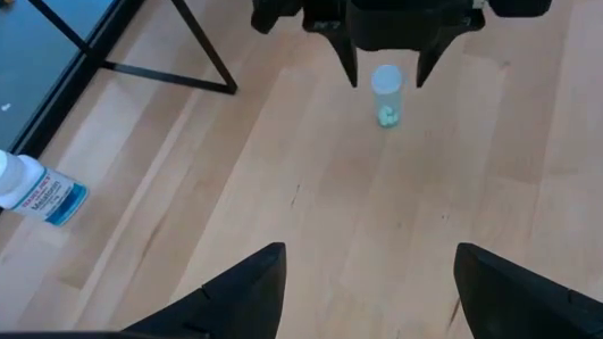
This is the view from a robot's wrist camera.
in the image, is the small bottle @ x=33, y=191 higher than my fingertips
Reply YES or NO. YES.
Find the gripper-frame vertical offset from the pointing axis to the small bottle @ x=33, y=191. It's 5.2 cm down in the gripper's frame.
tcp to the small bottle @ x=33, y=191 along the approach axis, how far 22.5 cm ahead.
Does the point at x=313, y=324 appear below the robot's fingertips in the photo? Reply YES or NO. YES.
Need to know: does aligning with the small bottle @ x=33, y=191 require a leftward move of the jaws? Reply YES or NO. YES
